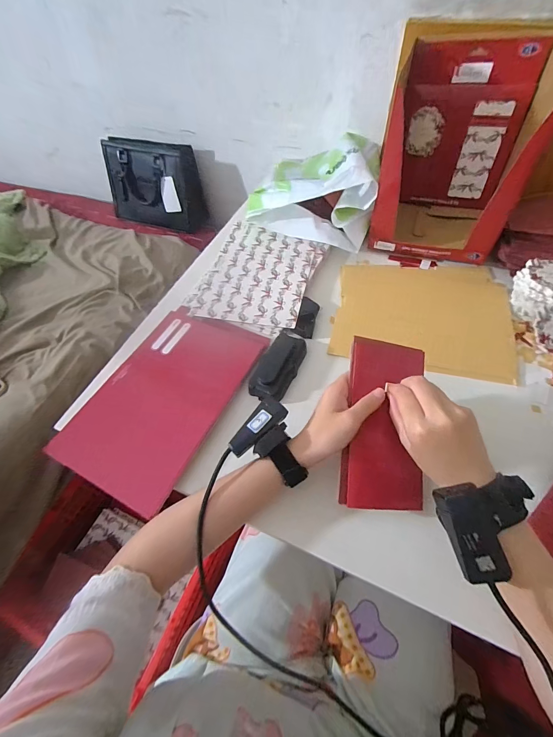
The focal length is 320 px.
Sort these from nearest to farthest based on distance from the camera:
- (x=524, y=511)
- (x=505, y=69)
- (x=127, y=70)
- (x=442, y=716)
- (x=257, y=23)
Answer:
1. (x=524, y=511)
2. (x=442, y=716)
3. (x=505, y=69)
4. (x=257, y=23)
5. (x=127, y=70)

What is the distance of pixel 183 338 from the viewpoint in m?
0.50

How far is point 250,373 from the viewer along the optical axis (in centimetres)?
45.0

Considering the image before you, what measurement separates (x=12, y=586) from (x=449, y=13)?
1.25 m

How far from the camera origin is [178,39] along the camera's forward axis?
26.78 inches

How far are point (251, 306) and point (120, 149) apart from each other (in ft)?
2.20

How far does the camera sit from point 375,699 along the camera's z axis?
349 millimetres

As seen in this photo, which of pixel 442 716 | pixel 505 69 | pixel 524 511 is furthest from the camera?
pixel 505 69

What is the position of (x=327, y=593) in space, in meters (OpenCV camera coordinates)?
(0.068, 0.298, 0.420)

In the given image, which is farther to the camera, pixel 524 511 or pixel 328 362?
pixel 328 362

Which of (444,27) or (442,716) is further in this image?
(444,27)

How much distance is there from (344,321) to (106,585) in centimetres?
43.5

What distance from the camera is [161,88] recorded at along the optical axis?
30.22 inches

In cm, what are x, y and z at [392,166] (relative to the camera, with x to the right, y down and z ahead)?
(17.6, -30.6, 48.2)

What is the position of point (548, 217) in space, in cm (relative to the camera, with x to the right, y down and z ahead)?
(47.2, -26.2, 55.2)

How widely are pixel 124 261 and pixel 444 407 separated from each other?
0.77 m

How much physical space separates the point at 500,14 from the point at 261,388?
0.69 m

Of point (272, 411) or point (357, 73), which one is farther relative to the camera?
point (357, 73)

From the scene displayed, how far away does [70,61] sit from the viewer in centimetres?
81.6

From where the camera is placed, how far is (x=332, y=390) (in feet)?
1.11

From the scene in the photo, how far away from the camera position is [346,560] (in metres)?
0.34

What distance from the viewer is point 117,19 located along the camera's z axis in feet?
2.25

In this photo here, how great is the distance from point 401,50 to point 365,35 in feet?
0.25
